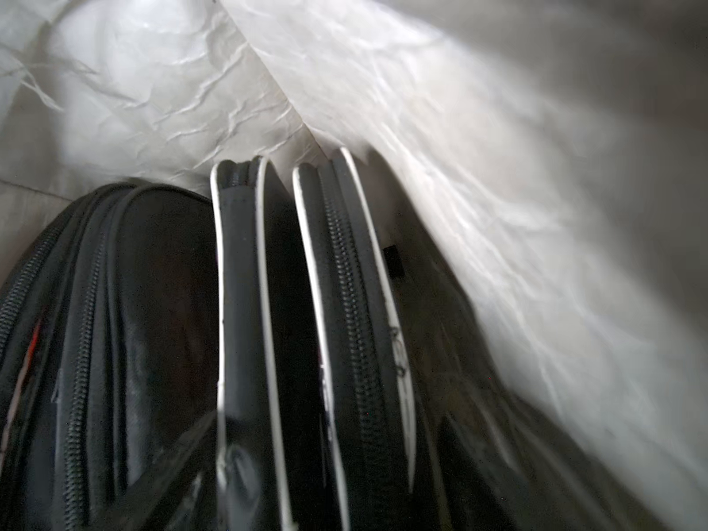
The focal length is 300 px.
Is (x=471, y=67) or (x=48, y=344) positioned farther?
(x=48, y=344)

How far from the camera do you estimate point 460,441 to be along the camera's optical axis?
0.269 ft

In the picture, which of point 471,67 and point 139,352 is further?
point 139,352

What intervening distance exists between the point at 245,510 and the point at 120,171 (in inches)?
6.12

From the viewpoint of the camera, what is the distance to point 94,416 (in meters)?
0.101

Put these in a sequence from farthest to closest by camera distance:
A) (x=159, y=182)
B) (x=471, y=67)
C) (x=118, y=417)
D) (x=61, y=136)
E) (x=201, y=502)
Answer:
1. (x=159, y=182)
2. (x=61, y=136)
3. (x=118, y=417)
4. (x=201, y=502)
5. (x=471, y=67)

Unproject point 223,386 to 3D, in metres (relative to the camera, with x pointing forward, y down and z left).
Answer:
(0.083, 0.032, 0.037)

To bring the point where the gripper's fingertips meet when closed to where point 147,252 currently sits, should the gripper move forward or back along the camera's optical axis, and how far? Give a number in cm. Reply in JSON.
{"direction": "forward", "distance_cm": 3.4}

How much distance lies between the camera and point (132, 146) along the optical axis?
5.41 inches

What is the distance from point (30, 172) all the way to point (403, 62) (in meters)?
0.166

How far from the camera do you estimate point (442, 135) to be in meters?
0.067

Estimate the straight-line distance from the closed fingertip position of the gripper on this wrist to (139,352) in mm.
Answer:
82

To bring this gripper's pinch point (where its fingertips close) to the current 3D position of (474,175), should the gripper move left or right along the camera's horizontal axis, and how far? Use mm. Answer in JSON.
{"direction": "right", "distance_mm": 32}

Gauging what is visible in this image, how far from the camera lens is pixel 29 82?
0.344 feet

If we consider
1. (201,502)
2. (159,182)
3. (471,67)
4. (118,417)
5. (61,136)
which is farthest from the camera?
(159,182)

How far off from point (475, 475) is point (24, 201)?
7.98 inches

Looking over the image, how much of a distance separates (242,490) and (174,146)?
5.66 inches

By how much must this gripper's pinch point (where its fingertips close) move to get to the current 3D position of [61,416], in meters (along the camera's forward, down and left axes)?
(0.006, 0.002, 0.100)

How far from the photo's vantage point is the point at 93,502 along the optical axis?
0.095 meters

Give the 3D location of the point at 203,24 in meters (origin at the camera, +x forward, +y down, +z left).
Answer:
(0.107, -0.084, 0.057)

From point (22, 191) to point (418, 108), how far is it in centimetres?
17.5

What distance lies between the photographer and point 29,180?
0.407ft

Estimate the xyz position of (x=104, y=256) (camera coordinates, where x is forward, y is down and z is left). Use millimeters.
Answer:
(120, -4, 107)

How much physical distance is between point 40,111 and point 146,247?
6.4 cm

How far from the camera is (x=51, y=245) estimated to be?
12.9 cm

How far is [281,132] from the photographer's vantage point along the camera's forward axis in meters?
0.157

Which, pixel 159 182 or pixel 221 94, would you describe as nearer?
pixel 221 94
